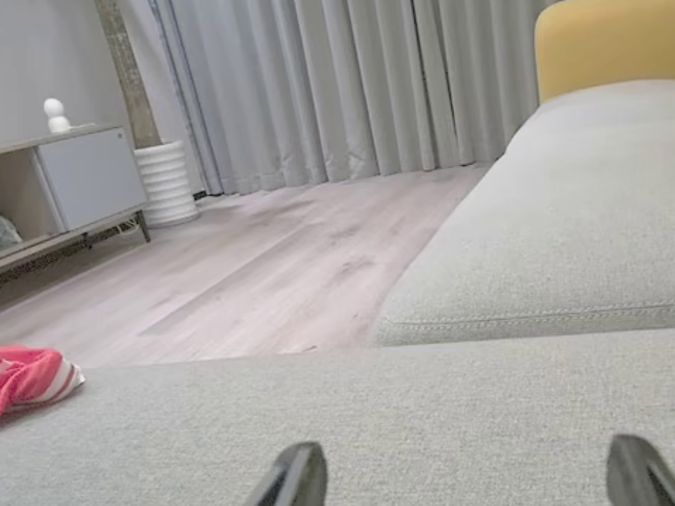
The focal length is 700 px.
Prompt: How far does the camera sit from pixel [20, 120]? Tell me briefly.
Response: Looks like 10.5 feet.

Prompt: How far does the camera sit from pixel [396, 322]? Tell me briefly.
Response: Looks like 2.3 feet.

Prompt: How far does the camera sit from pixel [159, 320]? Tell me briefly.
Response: Looks like 6.9 feet.

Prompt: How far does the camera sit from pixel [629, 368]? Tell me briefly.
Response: Looks like 1.2 feet.

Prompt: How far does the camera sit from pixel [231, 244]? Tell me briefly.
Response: Looks like 9.7 feet.

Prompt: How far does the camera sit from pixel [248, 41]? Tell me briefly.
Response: Looks like 13.5 feet.

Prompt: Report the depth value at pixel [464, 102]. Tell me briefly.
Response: The camera is 12.5 feet from pixel [464, 102].

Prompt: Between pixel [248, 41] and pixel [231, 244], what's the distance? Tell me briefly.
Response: approx 5.1 feet

